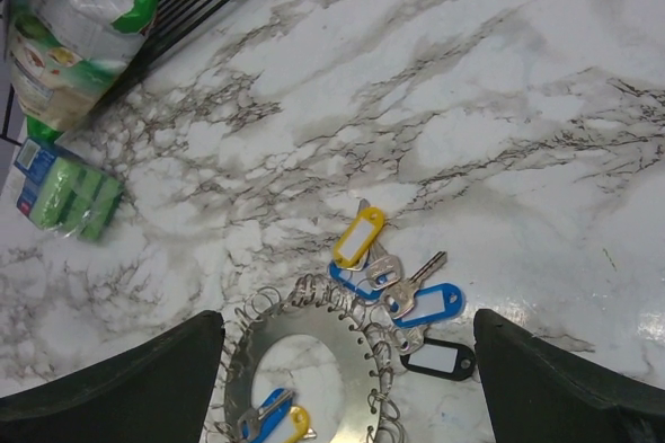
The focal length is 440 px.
The green sponge pack @ (69,197) lies to the gripper's left.
The Euclidean distance from the gripper fingertips to the yellow key @ (366,226) is 17 centimeters.
The side-to-side move that centers the gripper on the blue tag @ (442,301) is 6 centimeters to the right.
